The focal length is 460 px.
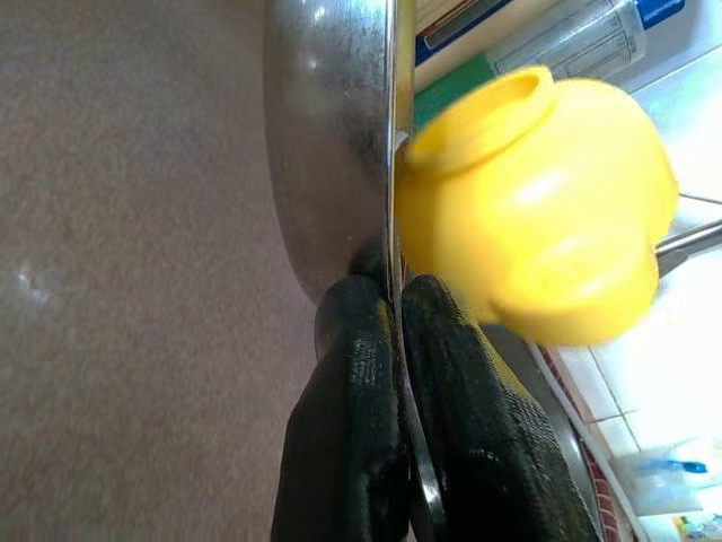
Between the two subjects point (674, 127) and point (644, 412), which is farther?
point (644, 412)

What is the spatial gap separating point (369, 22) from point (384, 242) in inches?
1.55

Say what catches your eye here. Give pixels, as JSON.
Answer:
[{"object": "yellow bowl", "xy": [542, 215]}]

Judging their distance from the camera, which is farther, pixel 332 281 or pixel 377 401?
pixel 332 281

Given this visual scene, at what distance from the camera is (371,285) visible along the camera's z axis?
0.089m

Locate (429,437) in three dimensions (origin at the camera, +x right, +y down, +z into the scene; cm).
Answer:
(0.9, 2.3, 6.4)

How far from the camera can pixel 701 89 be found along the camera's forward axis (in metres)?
0.447

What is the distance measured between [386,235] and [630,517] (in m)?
0.605

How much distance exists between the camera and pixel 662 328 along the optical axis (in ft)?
1.783

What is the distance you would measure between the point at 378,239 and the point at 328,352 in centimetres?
2.9

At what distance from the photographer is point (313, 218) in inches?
3.97

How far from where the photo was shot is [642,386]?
0.581 metres

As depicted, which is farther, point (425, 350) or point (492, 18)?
point (492, 18)

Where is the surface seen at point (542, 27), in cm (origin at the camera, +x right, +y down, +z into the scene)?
(12.1, -17.0, 31.0)

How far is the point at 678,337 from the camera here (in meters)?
0.543

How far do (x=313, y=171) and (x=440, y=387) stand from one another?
0.051 metres

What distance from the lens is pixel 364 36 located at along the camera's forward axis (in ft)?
0.255

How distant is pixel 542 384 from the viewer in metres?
0.504
